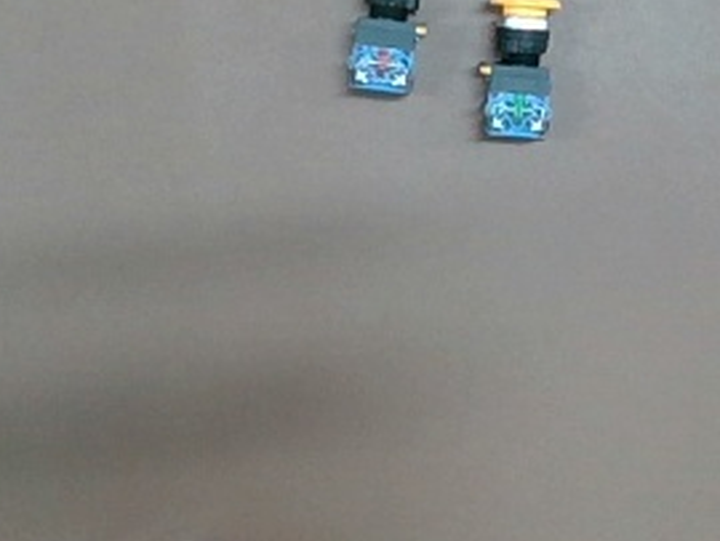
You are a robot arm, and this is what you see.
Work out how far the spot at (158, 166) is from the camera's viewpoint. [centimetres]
It's roughly 60 centimetres from the lens.
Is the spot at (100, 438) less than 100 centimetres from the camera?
yes
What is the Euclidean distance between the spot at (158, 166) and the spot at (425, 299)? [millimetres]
Straight line: 170 millimetres.
